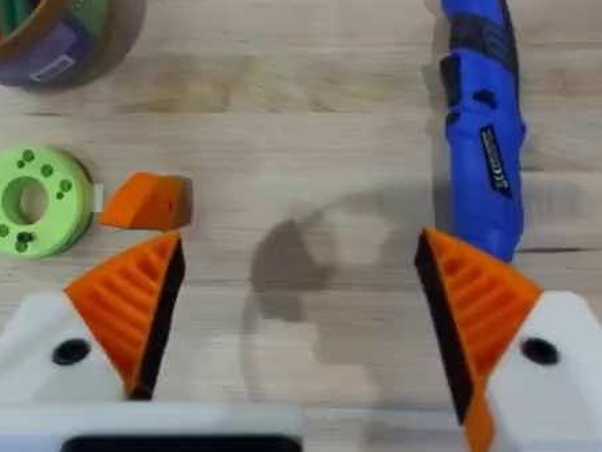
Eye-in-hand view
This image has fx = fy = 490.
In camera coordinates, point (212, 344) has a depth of 0.38 meters.
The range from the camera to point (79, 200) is 0.37 meters.
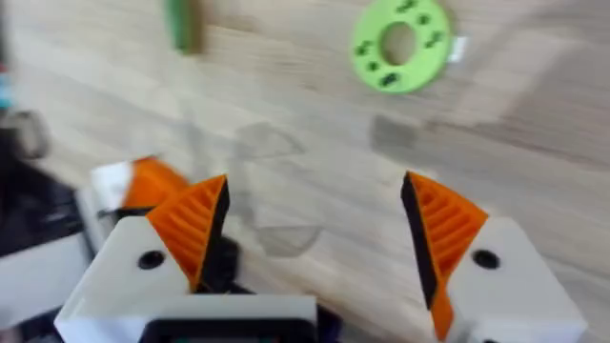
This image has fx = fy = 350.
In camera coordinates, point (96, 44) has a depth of 0.55 meters.
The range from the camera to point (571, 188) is 0.29 meters.
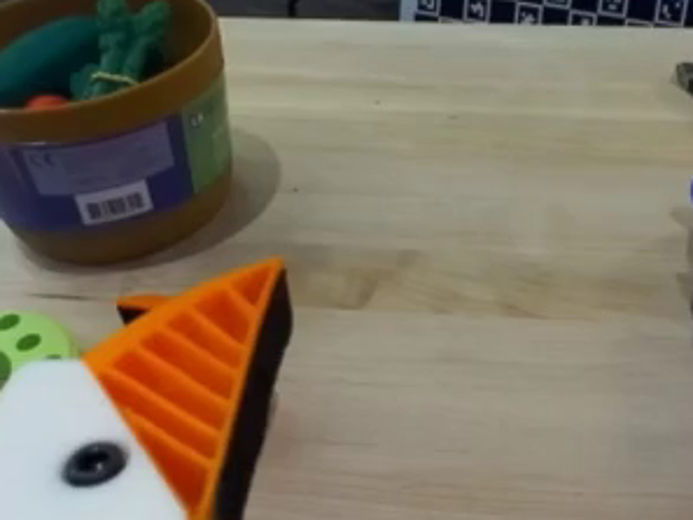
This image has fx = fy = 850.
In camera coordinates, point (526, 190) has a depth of 0.47 meters.
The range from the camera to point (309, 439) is 0.36 meters.
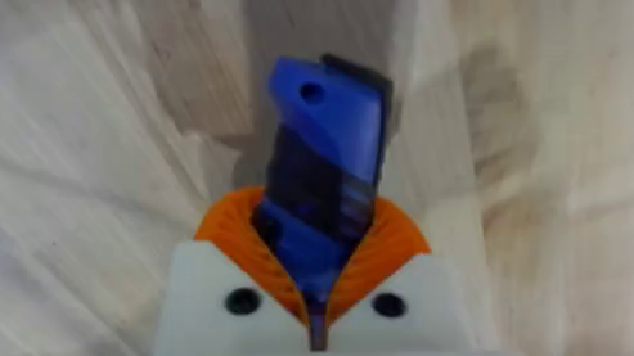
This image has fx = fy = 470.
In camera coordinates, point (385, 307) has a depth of 0.14 meters.
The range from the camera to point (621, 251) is 0.29 meters.
